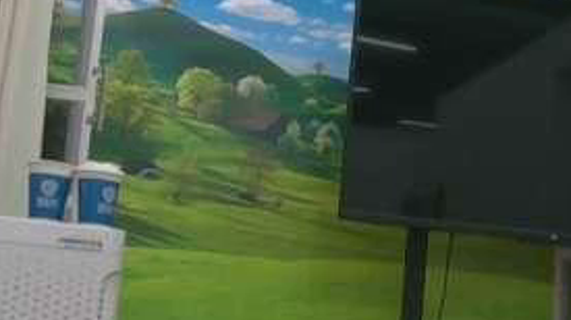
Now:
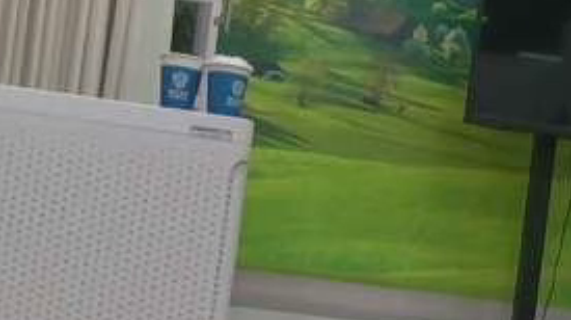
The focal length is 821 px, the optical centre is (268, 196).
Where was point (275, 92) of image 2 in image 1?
[151, 190]
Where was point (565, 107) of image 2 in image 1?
[434, 200]
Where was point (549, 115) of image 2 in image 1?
[419, 208]
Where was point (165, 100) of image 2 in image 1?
[33, 210]
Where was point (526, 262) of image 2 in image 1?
out of view
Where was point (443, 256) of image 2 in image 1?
out of view
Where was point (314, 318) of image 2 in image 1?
out of view
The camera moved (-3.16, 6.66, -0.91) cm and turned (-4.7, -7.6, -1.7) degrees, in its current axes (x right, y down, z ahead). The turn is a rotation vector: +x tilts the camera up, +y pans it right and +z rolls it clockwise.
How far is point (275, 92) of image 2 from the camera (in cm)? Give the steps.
Match in image 1: (151, 190)
Lens distortion: small
Without the rotation = (151, 190) rotated by (4.7, 7.6, 1.7) degrees = (262, 121)
Shift in y = 121 − 92 = 29 px
Pixels from centre = 121 − 196 = -75 px
Depth = (focal length × move down − pixels from centre × move ahead) / shift = (821 × 6.66 − (-75) × (-0.91)) / 29 = (5467.86 − 68.25) / 29 = 5399.61 / 29 = 186.2 cm
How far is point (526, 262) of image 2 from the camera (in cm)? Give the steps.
Match in image 1: out of view, so can't triangulate
Depth ≈ 179.5 cm
